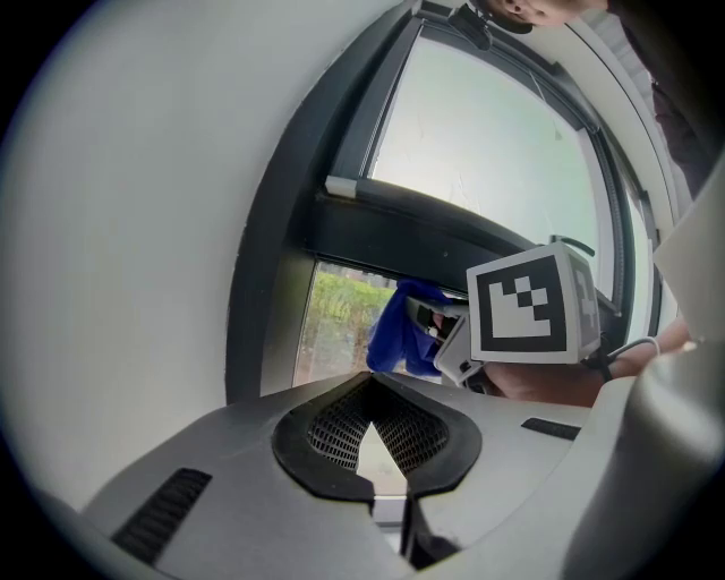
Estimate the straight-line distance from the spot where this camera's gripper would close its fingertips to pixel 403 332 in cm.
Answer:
11.9

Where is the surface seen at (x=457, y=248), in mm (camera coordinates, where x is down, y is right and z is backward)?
(-44, 105, -182)

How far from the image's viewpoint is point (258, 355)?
0.429ft

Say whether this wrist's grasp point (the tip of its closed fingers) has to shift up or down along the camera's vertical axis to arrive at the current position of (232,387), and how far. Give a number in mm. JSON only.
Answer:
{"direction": "down", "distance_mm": 46}

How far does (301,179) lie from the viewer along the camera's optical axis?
126 millimetres

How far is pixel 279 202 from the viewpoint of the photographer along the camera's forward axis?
0.412 feet

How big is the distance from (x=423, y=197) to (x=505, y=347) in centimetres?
15.5

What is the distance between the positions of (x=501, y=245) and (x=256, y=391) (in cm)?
31.4

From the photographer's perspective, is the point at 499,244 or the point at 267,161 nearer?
the point at 267,161

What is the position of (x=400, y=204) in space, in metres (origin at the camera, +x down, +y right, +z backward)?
(-0.085, 0.036, -0.165)

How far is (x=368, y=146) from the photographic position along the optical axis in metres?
0.156

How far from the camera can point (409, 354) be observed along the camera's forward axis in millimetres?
215

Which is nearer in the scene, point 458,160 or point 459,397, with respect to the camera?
point 459,397

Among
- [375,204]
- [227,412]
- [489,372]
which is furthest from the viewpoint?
[375,204]

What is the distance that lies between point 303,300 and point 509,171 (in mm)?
424

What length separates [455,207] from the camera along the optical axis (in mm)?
167

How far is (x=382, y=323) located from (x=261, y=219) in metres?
0.182

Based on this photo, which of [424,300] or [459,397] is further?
[424,300]

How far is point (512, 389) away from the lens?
10.0 centimetres

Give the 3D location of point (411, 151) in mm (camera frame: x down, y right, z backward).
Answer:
(-215, 73, -224)

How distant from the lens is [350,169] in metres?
0.155

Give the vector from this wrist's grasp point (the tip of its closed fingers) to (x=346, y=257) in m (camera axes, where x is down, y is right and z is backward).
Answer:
(-0.084, -0.029, -0.068)

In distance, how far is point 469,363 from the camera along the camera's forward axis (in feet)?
0.373

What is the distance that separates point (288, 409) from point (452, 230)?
8.34 inches

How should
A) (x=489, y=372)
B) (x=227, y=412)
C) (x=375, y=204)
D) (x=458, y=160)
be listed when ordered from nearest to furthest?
(x=227, y=412), (x=489, y=372), (x=375, y=204), (x=458, y=160)

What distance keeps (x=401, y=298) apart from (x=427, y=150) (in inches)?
9.54

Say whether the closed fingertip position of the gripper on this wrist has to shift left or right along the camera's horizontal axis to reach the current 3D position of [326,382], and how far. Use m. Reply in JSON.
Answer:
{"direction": "left", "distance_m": 0.031}
